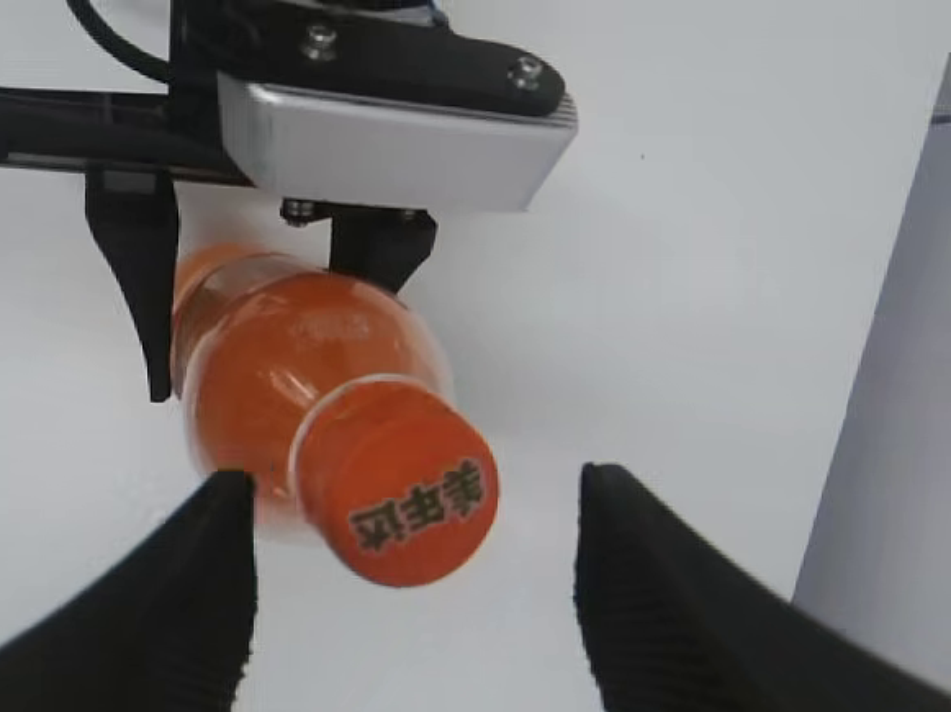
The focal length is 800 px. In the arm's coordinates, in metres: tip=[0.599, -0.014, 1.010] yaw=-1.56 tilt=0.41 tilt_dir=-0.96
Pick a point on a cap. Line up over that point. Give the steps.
Cap: pixel (398, 498)
Spot straight below the gripper: (421, 529)
Error right in the picture ~ -0.004 m
Error up in the picture ~ 0.005 m
Picture right, in the arm's axes = (cos(yaw), sin(yaw)) = (cos(-1.56), sin(-1.56)) = (0.011, -1.000)
Picture up, in the arm's axes = (-sin(yaw), cos(yaw)) = (1.000, 0.011)
Move = error right * picture right + error up * picture up = -0.004 * (0.011, -1.000) + 0.005 * (1.000, 0.011) = (0.005, 0.004) m
Target = tip + move = (0.599, -0.014) + (0.005, 0.004) = (0.604, -0.010) m
Distance to move = sqrt(0.005**2 + 0.004**2) = 0.006 m
Lined up already (within 0.02 m)? 0.006 < 0.02, so yes
